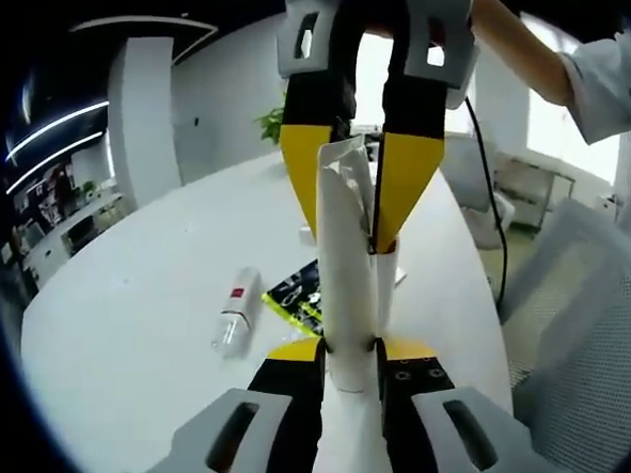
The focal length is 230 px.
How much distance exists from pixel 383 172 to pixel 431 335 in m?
0.198

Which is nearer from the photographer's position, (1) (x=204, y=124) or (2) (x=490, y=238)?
(2) (x=490, y=238)

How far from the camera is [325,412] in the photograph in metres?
0.143

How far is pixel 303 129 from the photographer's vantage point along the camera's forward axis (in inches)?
3.02

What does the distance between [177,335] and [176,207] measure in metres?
0.600

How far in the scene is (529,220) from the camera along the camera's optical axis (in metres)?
1.515

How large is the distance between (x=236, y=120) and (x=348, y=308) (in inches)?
109.38

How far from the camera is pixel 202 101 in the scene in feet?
7.502

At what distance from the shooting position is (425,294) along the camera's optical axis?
24.9 centimetres

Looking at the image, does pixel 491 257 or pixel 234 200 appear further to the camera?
pixel 491 257

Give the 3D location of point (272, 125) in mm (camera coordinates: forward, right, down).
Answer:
(884, -195, -477)

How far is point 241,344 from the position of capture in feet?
0.682

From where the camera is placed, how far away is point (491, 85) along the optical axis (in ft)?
4.186

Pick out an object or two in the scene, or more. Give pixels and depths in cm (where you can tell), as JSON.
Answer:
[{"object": "red label", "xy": [237, 293], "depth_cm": 24.6}, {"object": "white table", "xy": [140, 300]}, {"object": "white mesh chair", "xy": [594, 342]}, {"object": "white squeeze tube", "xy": [344, 289], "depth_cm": 8.9}]

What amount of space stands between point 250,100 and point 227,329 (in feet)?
8.585

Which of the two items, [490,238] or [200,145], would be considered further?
[200,145]

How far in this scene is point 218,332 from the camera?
7.86 inches

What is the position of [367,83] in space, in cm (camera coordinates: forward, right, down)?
(177.2, 45.4, -147.4)
